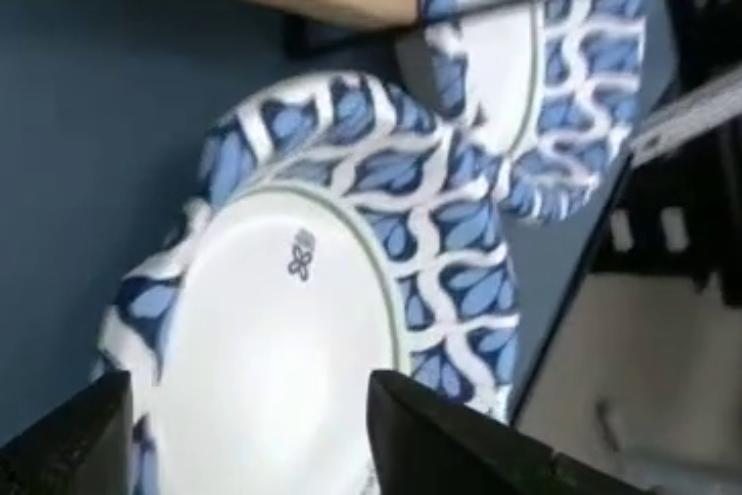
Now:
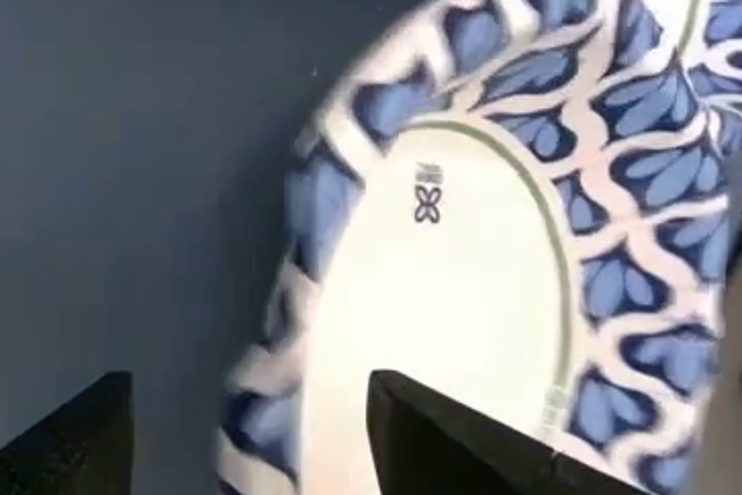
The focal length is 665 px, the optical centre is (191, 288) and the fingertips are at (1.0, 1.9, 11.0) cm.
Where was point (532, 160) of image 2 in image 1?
[383, 255]
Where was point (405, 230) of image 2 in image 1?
[280, 278]
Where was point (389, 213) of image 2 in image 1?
[268, 259]
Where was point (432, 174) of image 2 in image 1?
[307, 240]
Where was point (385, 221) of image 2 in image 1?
[264, 265]
